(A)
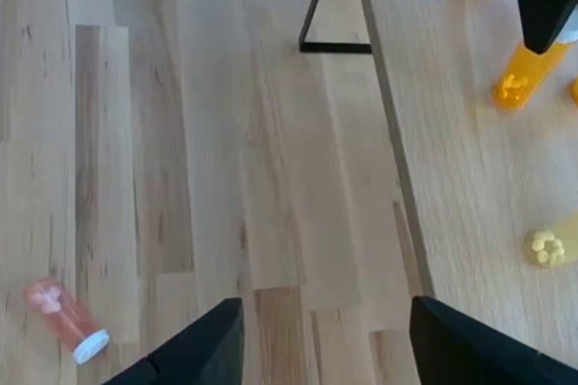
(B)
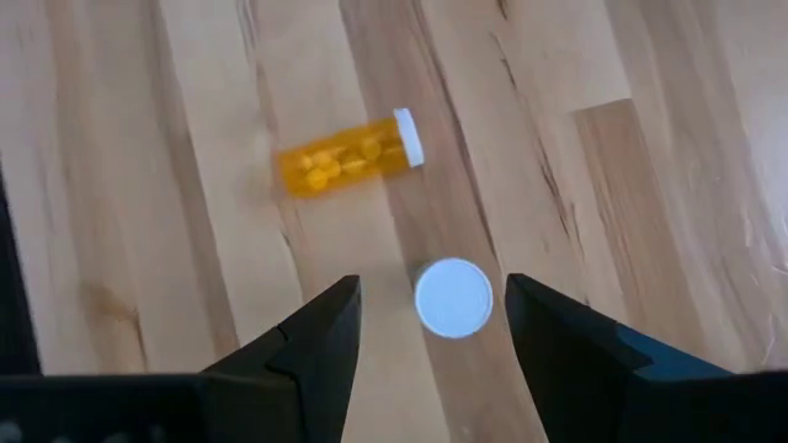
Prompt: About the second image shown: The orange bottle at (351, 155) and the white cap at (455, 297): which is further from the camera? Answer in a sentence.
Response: That would be the orange bottle.

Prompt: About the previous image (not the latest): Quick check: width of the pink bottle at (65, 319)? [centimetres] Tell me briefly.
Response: About 2.6 centimetres.

